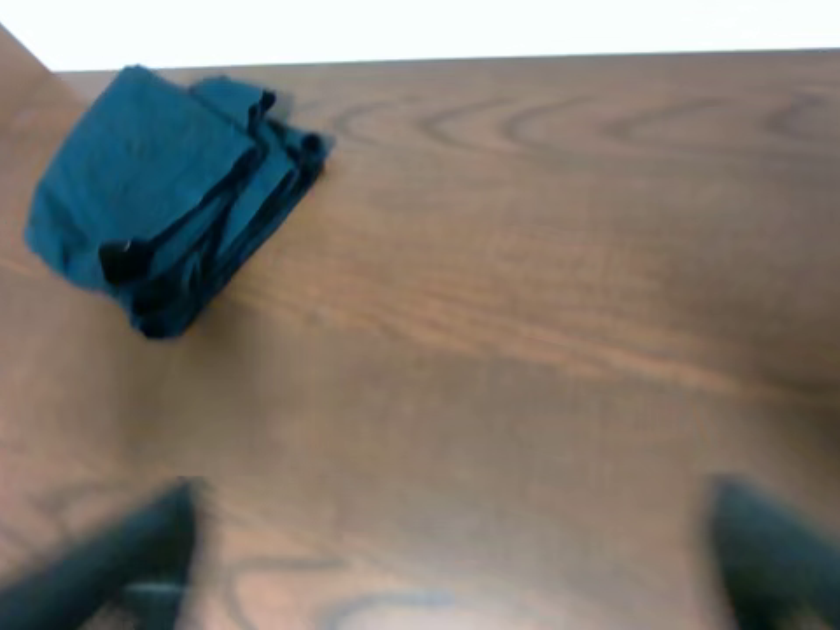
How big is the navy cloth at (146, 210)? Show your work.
Real size ≈ 28.1 cm
Edge pixels: (84, 286), (251, 86)
Size in the image = sqrt((251 - 84)^2 + (286 - 86)^2) = 261 px
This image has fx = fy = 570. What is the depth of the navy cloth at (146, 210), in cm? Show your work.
Distance = focal length * real size / size in the image = 570 * 28.1 / 261 = 61.4 cm
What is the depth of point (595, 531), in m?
0.379
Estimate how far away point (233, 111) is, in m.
0.619
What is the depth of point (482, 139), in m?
0.573
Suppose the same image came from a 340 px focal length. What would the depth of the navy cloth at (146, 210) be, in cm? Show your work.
Distance = focal length * real size / size in the image = 340 * 28.1 / 261 = 36.6 cm
